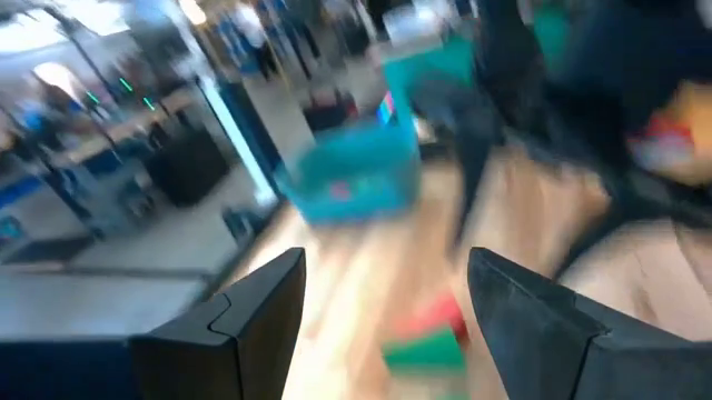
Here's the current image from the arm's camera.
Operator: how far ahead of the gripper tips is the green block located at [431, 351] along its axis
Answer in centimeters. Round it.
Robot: 13 cm.
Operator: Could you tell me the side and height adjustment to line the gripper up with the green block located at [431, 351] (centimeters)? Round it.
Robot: Right 5 cm, down 15 cm.
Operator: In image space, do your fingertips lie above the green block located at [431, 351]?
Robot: Yes.
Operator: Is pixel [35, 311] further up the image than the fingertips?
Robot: No.
